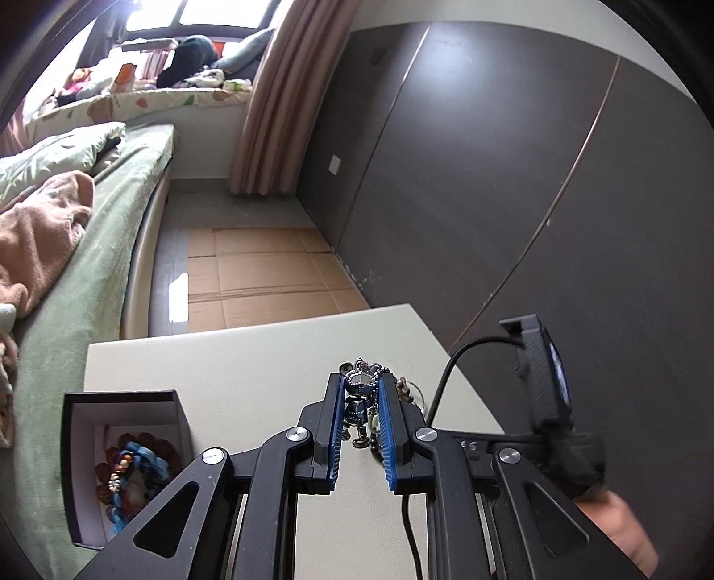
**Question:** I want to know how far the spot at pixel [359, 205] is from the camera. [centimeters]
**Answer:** 110.2 centimeters

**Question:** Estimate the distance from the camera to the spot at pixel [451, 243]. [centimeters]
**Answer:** 74.5 centimeters

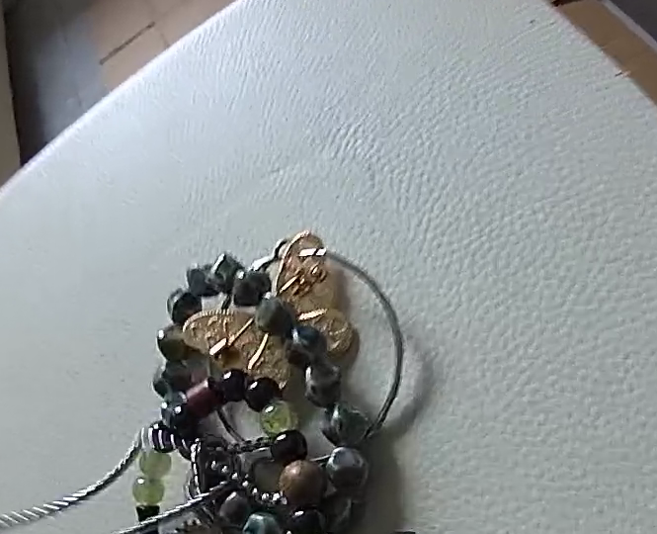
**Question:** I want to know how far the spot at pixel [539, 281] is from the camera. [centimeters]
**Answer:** 12.9 centimeters

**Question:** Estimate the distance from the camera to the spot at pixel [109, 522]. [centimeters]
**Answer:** 14.7 centimeters

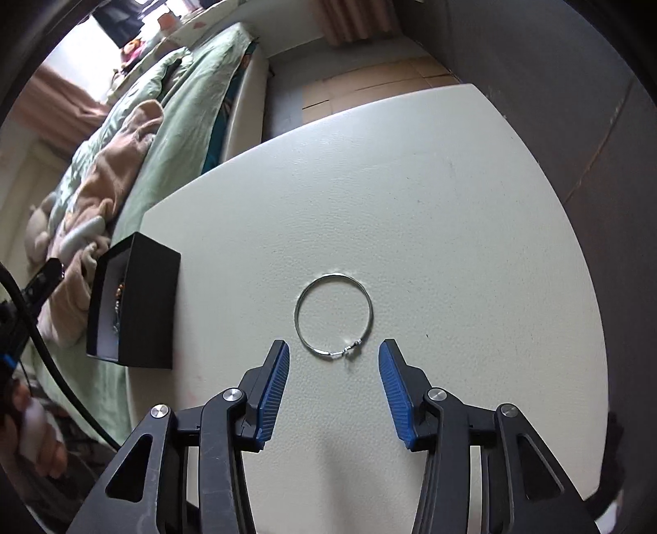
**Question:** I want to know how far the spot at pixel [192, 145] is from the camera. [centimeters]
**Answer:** 41.0 centimeters

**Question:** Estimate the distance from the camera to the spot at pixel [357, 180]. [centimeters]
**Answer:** 17.5 centimeters

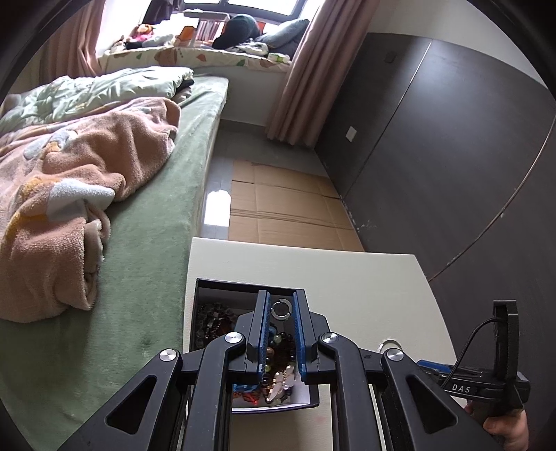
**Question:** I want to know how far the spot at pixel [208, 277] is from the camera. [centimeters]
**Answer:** 24.4 centimeters

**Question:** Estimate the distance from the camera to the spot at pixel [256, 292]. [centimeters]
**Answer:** 19.7 centimeters

